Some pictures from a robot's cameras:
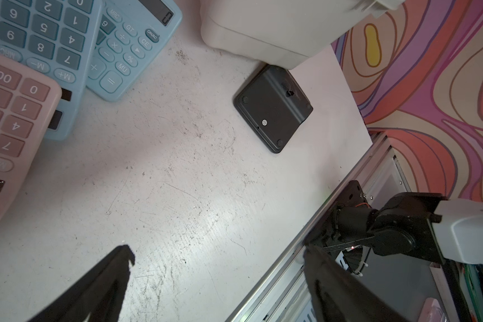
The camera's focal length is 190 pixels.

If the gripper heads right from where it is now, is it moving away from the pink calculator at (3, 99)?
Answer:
Yes.
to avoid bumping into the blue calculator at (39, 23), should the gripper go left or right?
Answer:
right
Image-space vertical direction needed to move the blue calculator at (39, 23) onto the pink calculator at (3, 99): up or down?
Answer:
down
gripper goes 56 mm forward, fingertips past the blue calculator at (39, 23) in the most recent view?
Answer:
No.
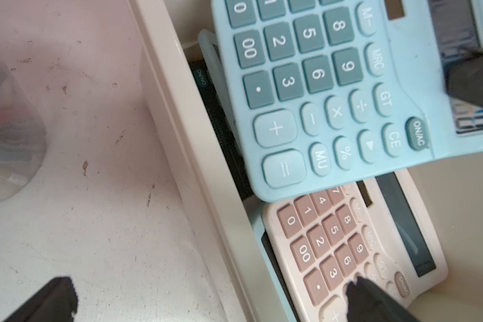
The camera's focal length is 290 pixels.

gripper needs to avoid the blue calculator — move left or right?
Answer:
left
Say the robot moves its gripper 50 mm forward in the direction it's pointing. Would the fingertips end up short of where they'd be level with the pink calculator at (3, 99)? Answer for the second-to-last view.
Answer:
Yes.
